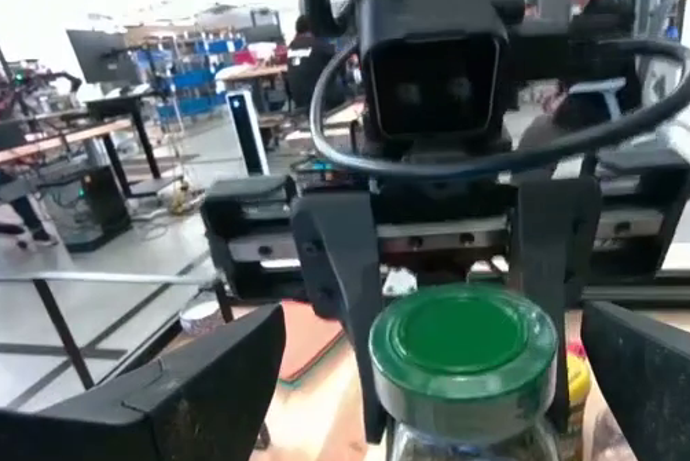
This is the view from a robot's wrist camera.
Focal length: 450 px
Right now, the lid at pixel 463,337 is 8mm from the gripper tips.
